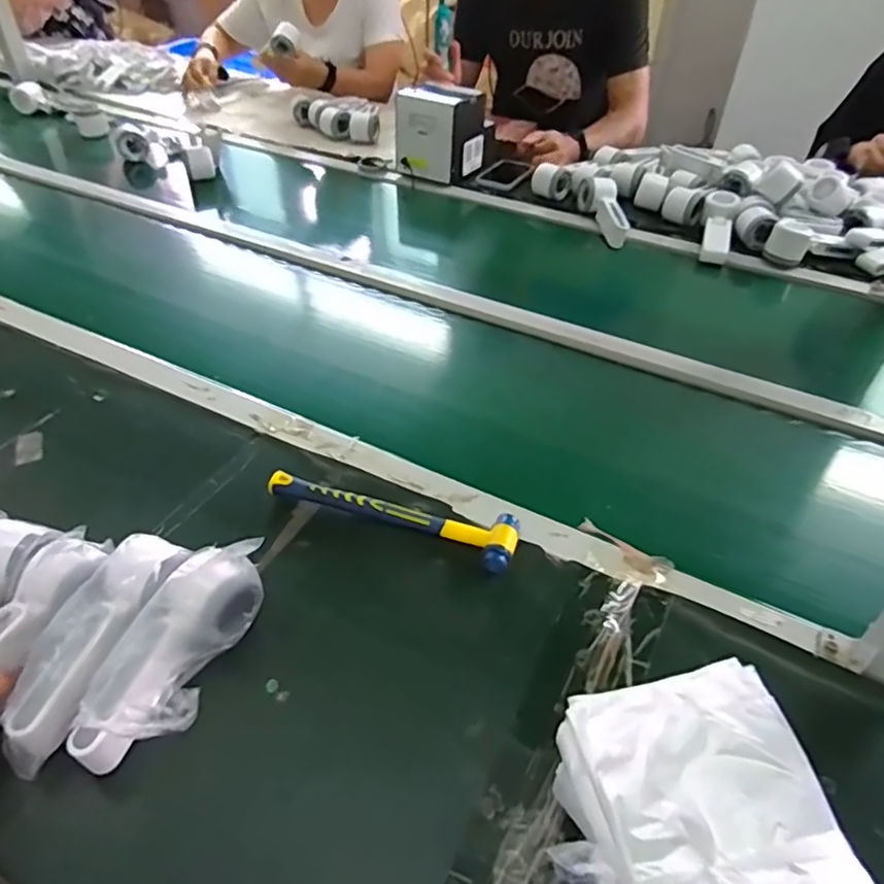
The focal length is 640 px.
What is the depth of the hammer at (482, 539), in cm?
61.1
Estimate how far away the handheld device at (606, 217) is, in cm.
109.8
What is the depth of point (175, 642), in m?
0.443
